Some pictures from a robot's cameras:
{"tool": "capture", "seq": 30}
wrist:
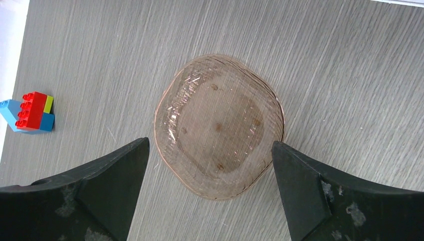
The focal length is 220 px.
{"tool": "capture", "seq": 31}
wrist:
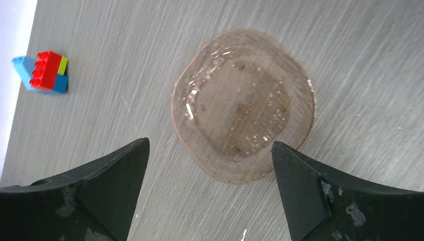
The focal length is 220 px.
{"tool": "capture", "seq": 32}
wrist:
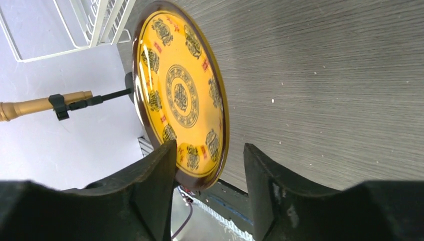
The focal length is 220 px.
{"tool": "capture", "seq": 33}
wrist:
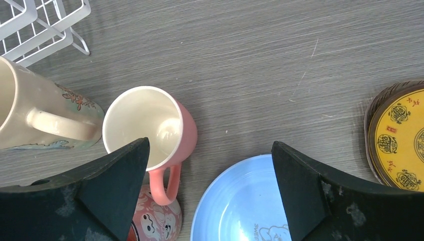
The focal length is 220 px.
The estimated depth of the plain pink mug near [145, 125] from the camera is 267 millimetres.
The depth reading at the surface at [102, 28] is 359 millimetres.
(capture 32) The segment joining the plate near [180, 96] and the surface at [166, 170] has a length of 89 millimetres.
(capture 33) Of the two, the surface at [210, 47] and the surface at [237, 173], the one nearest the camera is the surface at [237, 173].
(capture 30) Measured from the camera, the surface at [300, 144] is 210 millimetres away.
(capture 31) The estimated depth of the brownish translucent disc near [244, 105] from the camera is 233 millimetres.
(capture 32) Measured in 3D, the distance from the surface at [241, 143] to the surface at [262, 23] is 195 millimetres.
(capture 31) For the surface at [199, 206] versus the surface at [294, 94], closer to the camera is the surface at [294, 94].
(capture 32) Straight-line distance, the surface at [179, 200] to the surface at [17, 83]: 587 millimetres.
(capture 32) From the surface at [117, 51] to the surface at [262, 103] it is 652 millimetres.
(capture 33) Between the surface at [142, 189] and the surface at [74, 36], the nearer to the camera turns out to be the surface at [142, 189].
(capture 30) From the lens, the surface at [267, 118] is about 224 millimetres away.
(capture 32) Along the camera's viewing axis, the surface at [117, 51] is 763 millimetres out.
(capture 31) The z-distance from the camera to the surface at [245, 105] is 232 millimetres.
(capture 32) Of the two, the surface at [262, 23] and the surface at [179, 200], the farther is the surface at [179, 200].
